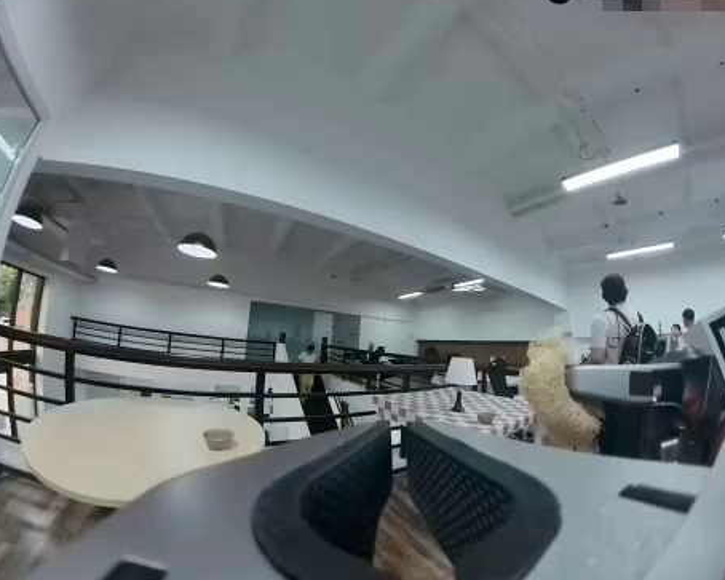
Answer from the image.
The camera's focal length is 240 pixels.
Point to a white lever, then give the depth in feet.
Not in frame

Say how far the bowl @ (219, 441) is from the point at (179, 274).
23.2 ft

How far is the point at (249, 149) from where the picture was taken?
5.7 ft

